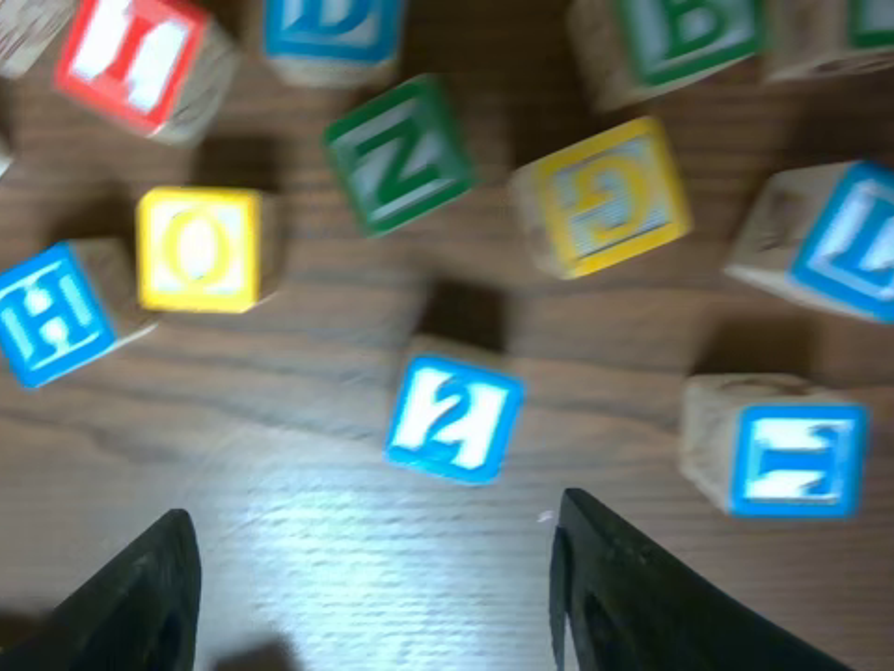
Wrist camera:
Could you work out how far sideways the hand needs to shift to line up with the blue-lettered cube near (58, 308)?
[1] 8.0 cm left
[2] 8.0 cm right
1
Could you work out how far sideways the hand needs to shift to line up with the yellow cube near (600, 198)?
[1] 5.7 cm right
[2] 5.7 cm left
1
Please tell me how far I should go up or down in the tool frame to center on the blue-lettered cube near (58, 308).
1.1 cm up
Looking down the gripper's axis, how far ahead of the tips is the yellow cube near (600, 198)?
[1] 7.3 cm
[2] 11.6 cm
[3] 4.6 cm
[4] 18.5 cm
1
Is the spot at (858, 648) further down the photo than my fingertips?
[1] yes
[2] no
1
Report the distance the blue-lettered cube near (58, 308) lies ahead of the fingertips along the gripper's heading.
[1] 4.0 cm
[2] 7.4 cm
2
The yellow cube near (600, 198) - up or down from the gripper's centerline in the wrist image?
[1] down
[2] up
2
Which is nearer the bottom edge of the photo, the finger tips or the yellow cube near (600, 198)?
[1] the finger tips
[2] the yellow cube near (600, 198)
1
